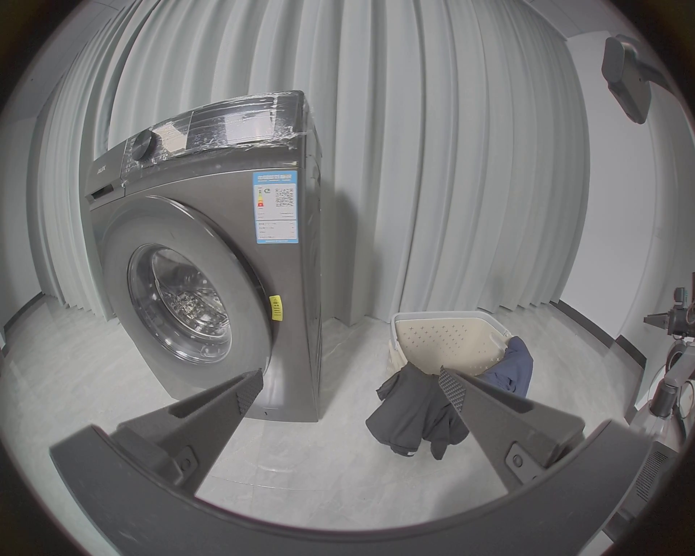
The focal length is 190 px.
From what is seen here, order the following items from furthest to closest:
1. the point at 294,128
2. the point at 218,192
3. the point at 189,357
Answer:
the point at 189,357, the point at 218,192, the point at 294,128

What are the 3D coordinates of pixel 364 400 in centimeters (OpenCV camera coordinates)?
(6.6, 45.9, 62.7)

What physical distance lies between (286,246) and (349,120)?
0.726 m

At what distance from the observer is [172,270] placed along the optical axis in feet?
1.053

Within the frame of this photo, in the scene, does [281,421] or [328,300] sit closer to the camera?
[281,421]

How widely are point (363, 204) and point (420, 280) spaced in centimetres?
50.7

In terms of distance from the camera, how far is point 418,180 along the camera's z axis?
2.508 feet

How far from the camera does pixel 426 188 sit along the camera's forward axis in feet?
2.682

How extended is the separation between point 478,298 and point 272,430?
49.68 inches

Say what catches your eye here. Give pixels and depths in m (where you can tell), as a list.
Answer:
- black garment [409, 416]: 0.340 m
- blue garment [516, 365]
- cream laundry basket [434, 317]: 0.576 m
- dark grey washing machine [217, 246]: 0.236 m

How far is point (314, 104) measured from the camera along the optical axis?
582 mm

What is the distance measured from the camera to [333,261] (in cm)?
94.9

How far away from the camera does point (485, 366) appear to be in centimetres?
52.8

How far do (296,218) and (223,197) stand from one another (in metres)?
0.122

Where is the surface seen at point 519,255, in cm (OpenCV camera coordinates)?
(121.2, -15.5, 102.7)

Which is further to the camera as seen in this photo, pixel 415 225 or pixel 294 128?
pixel 415 225

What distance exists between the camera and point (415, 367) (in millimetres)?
368

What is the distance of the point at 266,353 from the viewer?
1.037ft
